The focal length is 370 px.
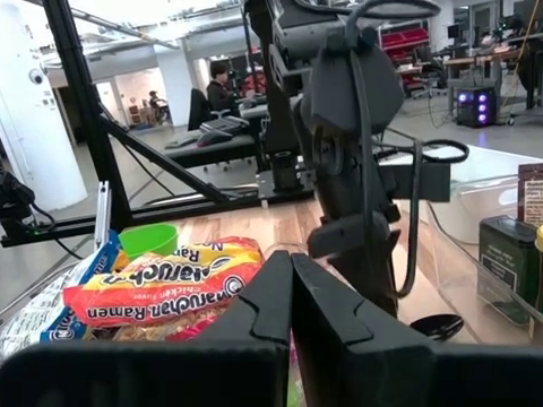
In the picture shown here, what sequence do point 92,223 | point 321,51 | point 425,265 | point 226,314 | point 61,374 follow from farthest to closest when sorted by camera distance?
point 92,223 → point 425,265 → point 321,51 → point 226,314 → point 61,374

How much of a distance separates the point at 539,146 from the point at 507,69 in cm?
186.7

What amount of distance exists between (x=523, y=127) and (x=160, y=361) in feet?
17.472

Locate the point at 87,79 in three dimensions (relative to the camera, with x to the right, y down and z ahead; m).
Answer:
(-0.365, -0.246, 0.715)

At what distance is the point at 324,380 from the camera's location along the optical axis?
2.80 inches

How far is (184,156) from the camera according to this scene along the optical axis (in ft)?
4.121

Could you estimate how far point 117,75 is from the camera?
4.849 metres

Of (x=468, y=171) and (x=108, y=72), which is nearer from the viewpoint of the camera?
(x=468, y=171)

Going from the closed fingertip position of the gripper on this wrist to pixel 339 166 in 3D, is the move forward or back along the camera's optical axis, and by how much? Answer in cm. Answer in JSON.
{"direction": "forward", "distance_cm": 20.1}

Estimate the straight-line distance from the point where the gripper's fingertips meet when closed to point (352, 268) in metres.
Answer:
0.206

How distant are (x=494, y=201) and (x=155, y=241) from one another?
1.636 feet

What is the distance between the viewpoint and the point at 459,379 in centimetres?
3.6

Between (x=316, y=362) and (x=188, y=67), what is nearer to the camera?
(x=316, y=362)

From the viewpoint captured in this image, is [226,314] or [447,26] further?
[447,26]

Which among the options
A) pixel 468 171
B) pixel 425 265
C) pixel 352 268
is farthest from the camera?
pixel 468 171

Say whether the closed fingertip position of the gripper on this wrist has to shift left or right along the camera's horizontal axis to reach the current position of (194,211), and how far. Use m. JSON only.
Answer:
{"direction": "left", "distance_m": 0.173}

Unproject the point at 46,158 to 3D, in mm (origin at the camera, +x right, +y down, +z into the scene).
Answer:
(-2241, -445, 3569)

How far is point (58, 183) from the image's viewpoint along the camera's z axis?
11.953ft

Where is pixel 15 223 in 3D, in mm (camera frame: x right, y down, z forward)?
(-566, 44, 785)

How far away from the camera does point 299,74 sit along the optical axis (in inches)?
12.22

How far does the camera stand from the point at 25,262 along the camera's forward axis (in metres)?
2.959

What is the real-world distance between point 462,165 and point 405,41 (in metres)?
5.100

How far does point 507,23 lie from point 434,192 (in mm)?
5439

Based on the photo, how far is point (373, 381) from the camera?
5.0cm

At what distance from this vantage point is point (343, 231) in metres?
0.261

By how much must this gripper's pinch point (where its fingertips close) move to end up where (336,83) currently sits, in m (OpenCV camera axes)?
(0.038, -0.102, 0.144)

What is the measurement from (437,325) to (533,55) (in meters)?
5.346
